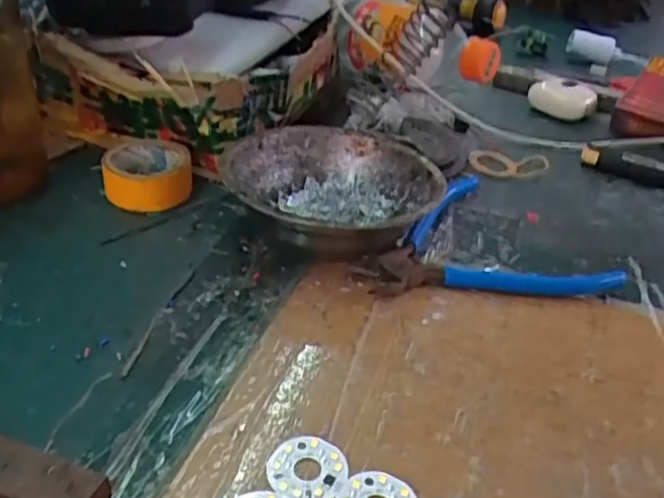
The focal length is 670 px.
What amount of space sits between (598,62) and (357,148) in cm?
39.7

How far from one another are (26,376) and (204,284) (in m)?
0.098

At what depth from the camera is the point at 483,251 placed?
40.3 centimetres

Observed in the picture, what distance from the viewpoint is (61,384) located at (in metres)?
0.294

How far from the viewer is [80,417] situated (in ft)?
0.925

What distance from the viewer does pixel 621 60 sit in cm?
74.0

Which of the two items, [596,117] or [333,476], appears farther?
[596,117]

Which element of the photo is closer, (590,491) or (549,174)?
(590,491)

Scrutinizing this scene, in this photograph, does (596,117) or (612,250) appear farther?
(596,117)

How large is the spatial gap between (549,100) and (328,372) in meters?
0.384

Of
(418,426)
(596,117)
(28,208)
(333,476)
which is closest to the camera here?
(333,476)

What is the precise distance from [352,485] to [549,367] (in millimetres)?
121

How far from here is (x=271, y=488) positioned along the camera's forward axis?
254 mm

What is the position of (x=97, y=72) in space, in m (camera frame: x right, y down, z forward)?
(-0.153, -0.115, 0.439)

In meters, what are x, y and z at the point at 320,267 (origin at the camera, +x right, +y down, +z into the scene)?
(-0.006, 0.010, 0.370)

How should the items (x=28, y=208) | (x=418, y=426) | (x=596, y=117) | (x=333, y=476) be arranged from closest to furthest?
(x=333, y=476) → (x=418, y=426) → (x=28, y=208) → (x=596, y=117)

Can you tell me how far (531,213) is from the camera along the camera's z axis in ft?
1.466

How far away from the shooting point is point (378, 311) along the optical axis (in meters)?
0.346

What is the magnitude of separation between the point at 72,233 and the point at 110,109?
0.335 ft

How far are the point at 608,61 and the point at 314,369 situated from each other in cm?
57.4

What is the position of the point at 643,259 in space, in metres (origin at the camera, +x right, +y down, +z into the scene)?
(0.190, 0.007, 0.411)

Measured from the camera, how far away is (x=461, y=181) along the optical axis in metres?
0.461

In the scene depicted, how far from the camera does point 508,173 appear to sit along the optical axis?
0.491 m
